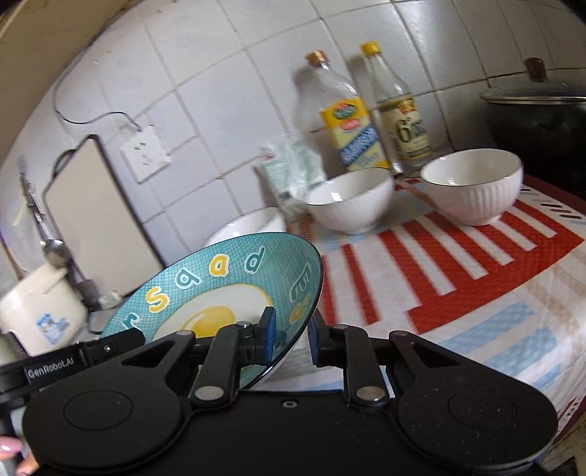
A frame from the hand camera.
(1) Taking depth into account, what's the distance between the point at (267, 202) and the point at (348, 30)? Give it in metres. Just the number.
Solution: 0.377
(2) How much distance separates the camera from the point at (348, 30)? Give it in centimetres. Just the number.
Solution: 36.6
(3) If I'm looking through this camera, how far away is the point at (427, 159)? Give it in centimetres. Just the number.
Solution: 40.4
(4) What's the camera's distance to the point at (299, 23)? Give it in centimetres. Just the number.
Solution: 36.4
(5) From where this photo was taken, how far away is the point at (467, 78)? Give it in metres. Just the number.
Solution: 0.381
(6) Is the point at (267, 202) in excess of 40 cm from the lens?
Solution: yes
